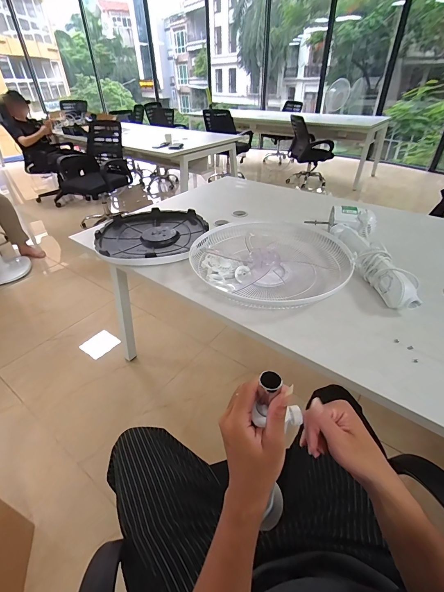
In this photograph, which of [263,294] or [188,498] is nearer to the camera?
[188,498]

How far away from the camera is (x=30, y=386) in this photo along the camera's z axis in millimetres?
1530

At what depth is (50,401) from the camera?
1464mm

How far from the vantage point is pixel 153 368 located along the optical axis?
160.6 cm

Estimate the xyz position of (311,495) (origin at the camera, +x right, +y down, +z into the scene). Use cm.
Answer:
(16.4, 36.5, 52.2)

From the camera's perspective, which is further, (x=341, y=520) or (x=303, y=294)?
(x=303, y=294)

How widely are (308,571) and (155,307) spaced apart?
1700 mm

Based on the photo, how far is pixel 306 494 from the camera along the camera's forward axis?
52.9cm

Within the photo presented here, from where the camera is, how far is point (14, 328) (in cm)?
199.2

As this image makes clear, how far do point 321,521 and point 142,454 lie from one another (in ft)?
1.19

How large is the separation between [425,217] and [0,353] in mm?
2416

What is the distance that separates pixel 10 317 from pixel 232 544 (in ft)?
7.77

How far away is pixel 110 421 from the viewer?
138.0cm

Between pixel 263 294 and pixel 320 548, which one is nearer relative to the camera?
pixel 320 548

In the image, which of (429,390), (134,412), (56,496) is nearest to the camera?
(429,390)

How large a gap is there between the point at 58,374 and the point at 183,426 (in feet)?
2.59

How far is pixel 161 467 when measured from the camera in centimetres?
58.4

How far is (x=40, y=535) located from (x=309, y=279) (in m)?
1.27

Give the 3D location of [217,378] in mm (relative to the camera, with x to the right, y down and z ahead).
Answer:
(-23, 409, 1417)

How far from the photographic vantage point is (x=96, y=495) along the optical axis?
1100mm

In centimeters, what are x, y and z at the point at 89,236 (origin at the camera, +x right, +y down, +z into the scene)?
(-51.0, -22.9, 110.2)

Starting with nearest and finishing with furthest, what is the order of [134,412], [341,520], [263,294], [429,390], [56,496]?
[341,520] < [429,390] < [263,294] < [56,496] < [134,412]

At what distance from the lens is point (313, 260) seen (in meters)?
0.91
